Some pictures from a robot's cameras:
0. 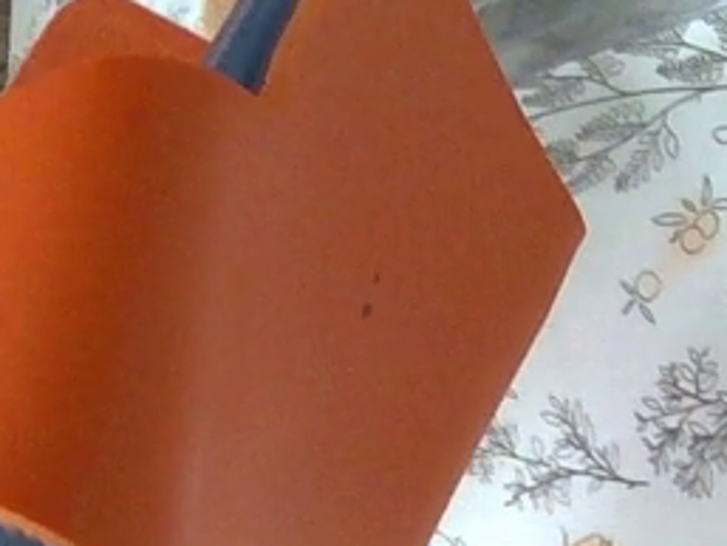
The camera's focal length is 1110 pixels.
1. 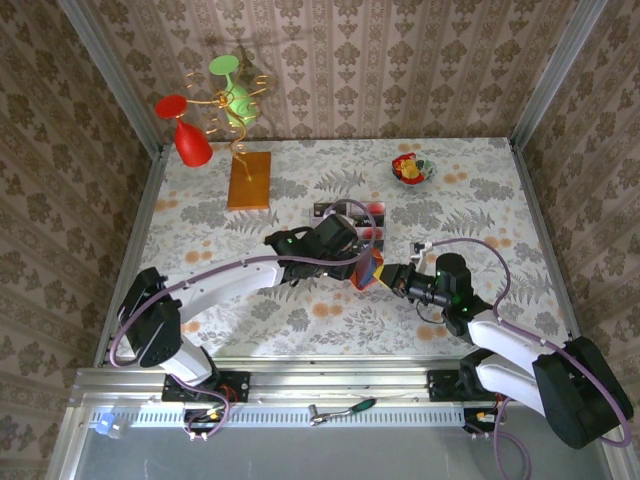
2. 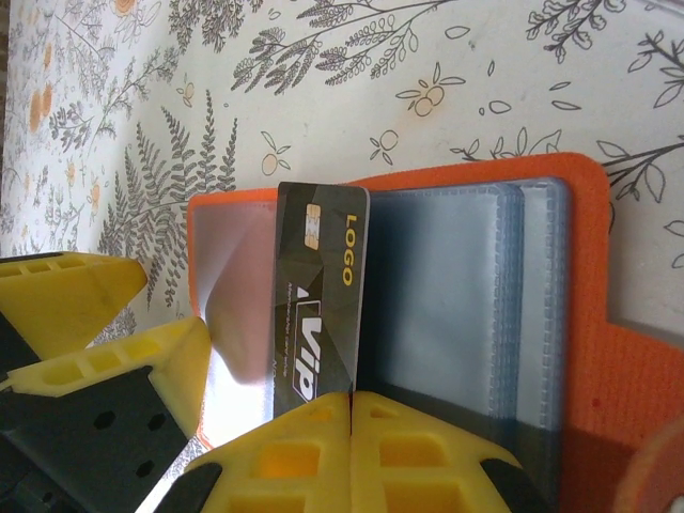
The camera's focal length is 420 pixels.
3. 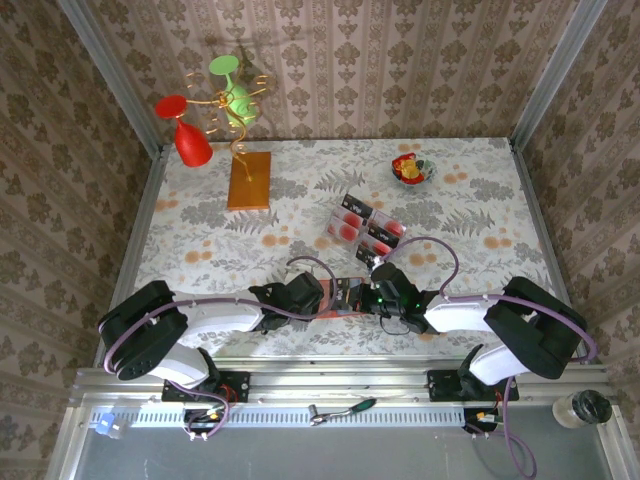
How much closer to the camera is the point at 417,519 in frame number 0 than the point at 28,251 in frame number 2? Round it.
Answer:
0.25 m.
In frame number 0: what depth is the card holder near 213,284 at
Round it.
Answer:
0.09 m.
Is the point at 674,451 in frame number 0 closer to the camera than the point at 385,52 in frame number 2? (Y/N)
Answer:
N.
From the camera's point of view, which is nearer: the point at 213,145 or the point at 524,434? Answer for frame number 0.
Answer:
The point at 213,145.
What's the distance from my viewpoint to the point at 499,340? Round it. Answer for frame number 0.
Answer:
0.15 m.
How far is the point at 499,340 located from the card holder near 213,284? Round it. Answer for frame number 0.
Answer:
0.07 m.
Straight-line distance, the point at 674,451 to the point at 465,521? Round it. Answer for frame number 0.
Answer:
0.06 m.
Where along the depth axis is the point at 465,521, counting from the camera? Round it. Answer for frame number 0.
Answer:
0.26 m.
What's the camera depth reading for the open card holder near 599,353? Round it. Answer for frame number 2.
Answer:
0.07 m.
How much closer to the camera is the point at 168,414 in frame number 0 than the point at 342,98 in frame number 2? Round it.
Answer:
0.05 m.
